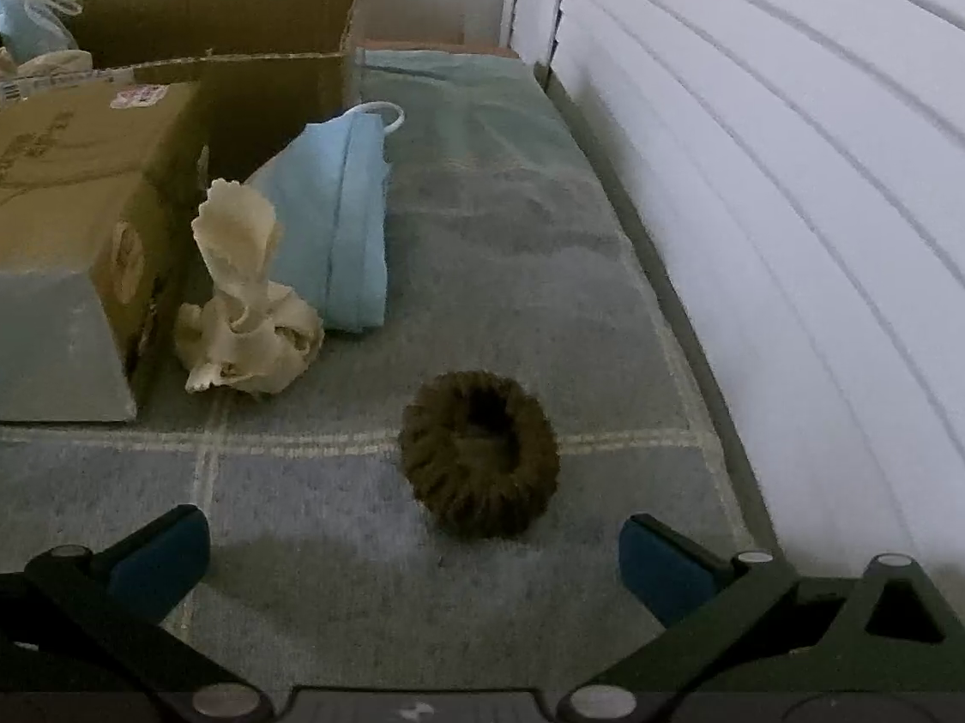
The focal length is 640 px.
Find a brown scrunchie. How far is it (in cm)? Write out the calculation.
Pixel: (479, 455)
Edges: (473, 371), (485, 538)
Apparent span = sqrt((485 - 473)**2 + (538 - 371)**2) = 167 px
Physical span ~ 4.4 cm
Depth = focal length * physical span / apparent span = 640 * 4.4 / 167 = 16.9 cm
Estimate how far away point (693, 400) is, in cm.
19.7
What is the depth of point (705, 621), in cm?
7.0
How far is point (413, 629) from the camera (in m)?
0.139
